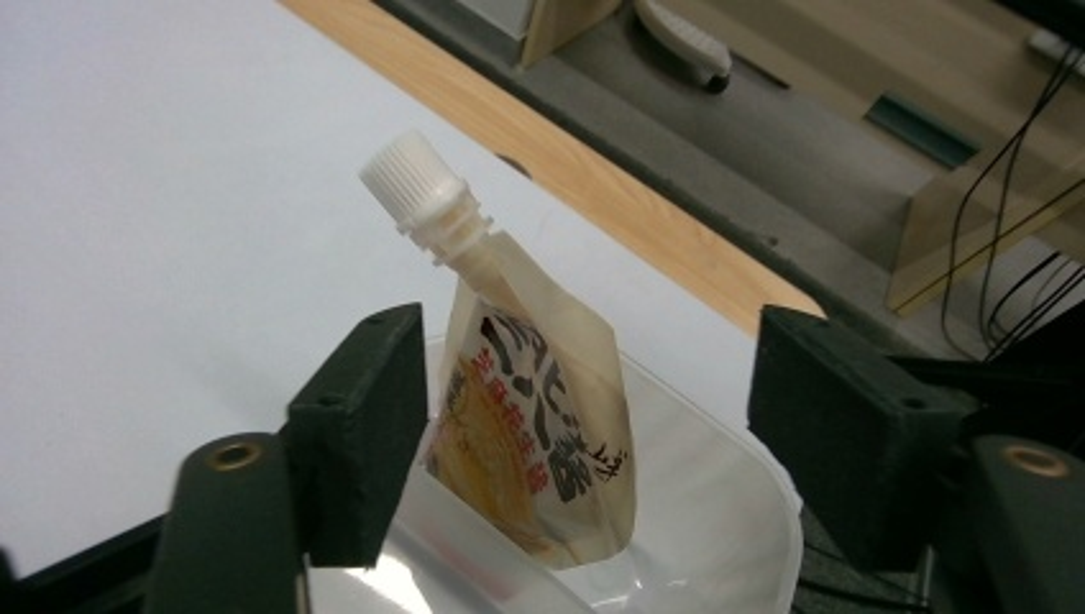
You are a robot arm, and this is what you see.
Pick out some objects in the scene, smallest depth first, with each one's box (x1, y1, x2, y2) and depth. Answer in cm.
1. spouted food pouch: [361, 133, 635, 568]; 12.8 cm
2. white plastic container: [312, 358, 801, 614]; 20.4 cm

